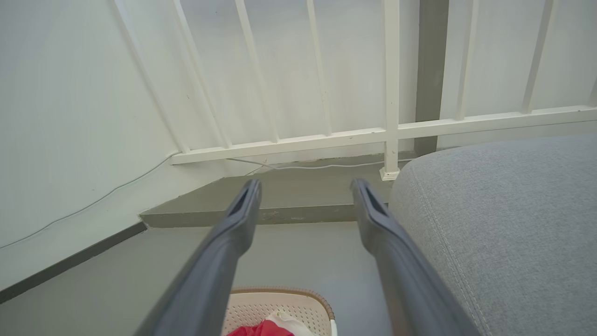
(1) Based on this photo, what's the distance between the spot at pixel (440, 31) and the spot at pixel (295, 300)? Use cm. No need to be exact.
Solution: Around 90 centimeters.
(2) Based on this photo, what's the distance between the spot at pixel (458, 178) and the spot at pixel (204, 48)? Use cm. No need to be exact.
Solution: Around 98 centimeters.
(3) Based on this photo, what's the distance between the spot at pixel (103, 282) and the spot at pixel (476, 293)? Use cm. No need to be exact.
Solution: Around 101 centimeters.
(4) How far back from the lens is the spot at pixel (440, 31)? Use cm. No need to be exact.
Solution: I'd say 73 centimeters.
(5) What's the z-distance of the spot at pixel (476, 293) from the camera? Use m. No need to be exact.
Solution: 0.22 meters, roughly.
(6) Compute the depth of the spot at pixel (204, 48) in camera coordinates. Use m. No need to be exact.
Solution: The camera is 0.91 meters from the spot at pixel (204, 48).
